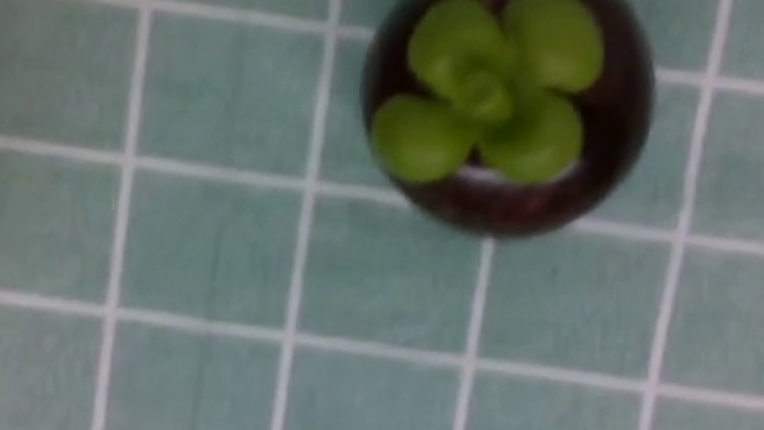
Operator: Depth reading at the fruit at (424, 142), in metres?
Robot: 0.244 metres
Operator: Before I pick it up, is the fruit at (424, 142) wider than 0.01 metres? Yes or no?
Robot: yes
